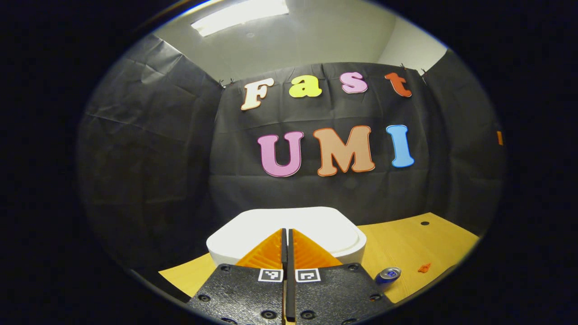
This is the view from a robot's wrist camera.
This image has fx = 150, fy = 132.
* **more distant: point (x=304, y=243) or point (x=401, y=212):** point (x=401, y=212)
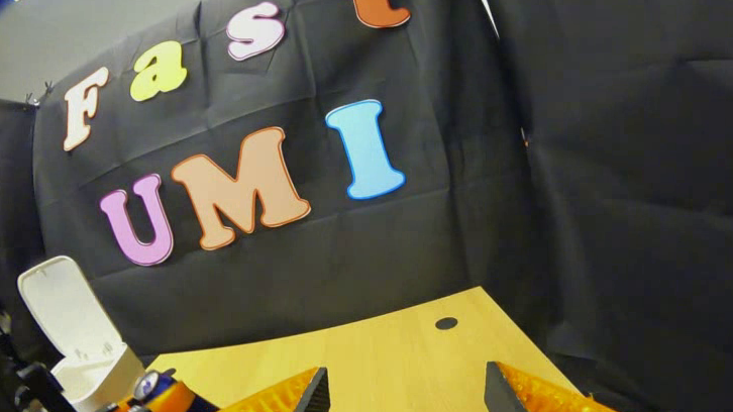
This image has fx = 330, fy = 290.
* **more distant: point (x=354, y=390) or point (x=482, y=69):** point (x=482, y=69)
